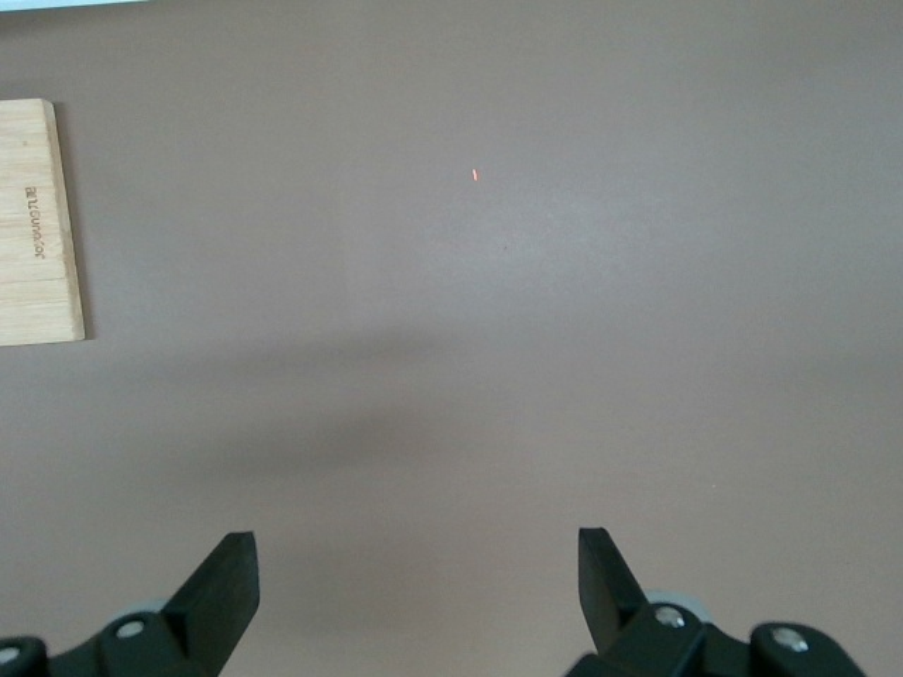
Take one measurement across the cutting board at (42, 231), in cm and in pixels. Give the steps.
True size ≈ 23.6 cm
Opposite edges: (42, 100), (42, 342)
Apparent size = 342 − 100 = 242 px
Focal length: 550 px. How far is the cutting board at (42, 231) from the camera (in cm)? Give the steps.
Depth = focal length × true size / apparent size = 550 × 23.6 / 242 = 53.6 cm
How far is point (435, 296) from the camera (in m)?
0.561
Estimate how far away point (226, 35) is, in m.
0.534
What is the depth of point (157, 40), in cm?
53.4
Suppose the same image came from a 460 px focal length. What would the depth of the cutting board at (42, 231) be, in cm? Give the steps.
Depth = focal length × true size / apparent size = 460 × 23.6 / 242 = 44.9 cm
